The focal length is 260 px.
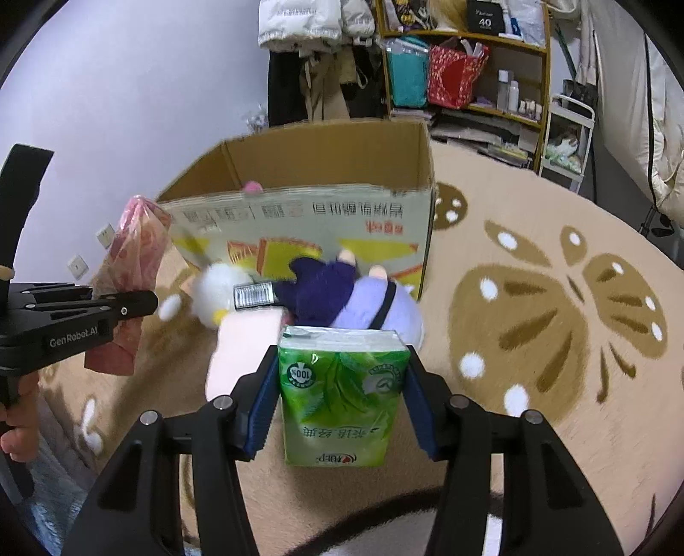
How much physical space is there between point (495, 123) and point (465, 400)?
1.182 m

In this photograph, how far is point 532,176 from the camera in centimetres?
36.6

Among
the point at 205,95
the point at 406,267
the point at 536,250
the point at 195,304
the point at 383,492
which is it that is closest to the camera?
the point at 383,492

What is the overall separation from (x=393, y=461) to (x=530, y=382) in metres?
0.122

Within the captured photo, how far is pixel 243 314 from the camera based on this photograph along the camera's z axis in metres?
0.179

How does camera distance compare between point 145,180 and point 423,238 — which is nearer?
point 423,238

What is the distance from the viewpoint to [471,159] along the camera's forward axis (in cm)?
41.1

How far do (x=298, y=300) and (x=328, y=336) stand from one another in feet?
0.202

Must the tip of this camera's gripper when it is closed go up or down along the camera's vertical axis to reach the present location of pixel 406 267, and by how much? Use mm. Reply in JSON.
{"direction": "up", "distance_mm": 48}

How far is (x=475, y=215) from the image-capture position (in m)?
0.290

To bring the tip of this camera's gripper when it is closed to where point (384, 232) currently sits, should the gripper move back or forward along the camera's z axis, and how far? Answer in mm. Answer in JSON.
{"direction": "forward", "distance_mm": 40}

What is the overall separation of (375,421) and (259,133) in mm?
308

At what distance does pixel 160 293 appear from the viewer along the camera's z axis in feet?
0.898

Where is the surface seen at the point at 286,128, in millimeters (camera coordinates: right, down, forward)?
(-62, -175, 256)

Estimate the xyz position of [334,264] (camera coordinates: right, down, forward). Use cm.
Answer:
(-0.5, -1.3, 17.8)

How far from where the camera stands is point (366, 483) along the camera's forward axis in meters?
0.135

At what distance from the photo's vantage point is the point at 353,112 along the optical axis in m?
1.051

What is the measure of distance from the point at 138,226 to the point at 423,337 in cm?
22.8

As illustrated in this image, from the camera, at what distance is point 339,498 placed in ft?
0.425

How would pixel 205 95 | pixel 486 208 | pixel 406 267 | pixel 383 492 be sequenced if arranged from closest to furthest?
pixel 383 492 → pixel 406 267 → pixel 486 208 → pixel 205 95

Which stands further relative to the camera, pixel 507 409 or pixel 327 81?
pixel 327 81

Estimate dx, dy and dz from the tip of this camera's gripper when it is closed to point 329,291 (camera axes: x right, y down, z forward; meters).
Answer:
(-0.008, -0.032, 0.040)

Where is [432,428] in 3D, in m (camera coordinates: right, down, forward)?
(0.027, 0.043, 0.066)

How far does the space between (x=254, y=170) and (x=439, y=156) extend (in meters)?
0.327

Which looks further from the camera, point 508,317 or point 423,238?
point 508,317

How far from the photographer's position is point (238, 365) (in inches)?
5.97

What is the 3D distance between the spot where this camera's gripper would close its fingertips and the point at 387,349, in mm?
35
